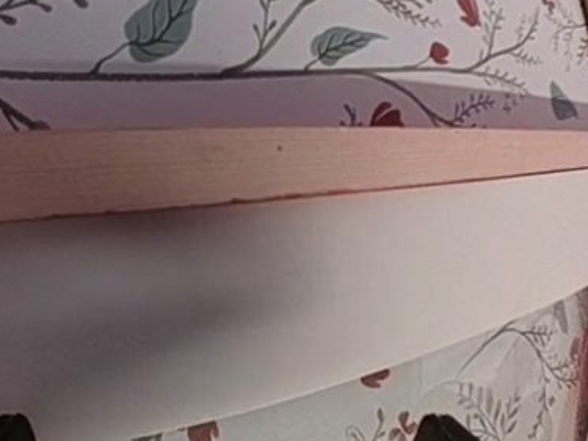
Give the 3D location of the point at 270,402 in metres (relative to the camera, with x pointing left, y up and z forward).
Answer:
(0.005, -0.044, 0.125)

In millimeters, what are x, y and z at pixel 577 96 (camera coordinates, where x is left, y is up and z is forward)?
(-150, 61, 249)

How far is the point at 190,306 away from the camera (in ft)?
0.362

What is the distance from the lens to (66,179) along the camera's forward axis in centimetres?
8.7

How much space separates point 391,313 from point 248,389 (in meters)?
0.046

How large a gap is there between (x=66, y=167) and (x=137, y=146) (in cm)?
1.4

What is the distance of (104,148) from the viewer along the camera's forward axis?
9.1cm

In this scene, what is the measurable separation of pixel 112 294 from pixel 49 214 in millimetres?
23

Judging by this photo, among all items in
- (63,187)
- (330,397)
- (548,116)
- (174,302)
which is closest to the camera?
(63,187)

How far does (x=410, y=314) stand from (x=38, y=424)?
10.0 centimetres

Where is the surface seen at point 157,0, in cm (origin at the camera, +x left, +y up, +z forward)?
(3.2, 5.3, 11.9)

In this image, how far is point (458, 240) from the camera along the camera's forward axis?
6.23 inches

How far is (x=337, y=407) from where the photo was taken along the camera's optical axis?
148 millimetres

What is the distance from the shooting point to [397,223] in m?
0.143

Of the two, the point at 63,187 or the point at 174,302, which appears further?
the point at 174,302

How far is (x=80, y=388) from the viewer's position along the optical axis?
3.86 inches

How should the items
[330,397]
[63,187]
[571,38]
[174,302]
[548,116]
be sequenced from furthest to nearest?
[571,38] → [548,116] → [330,397] → [174,302] → [63,187]

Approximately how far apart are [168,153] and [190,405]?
56 mm

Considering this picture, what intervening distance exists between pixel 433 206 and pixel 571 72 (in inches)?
6.20

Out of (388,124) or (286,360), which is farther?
(388,124)

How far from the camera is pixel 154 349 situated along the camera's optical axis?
106 mm

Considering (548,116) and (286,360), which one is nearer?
(286,360)

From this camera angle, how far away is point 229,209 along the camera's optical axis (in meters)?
0.115
